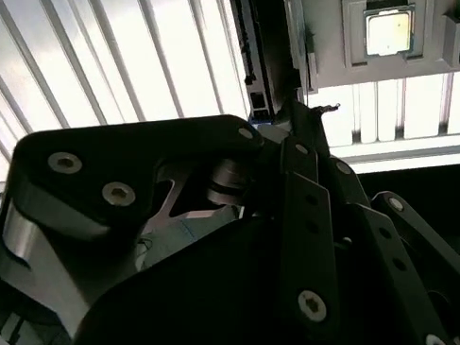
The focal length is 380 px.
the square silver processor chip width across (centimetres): 3.3
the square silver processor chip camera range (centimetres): 27.5
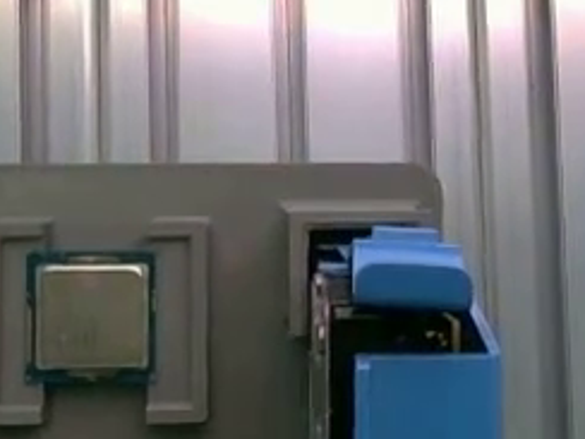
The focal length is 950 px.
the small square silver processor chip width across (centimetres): 3.2
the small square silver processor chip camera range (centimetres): 26.8
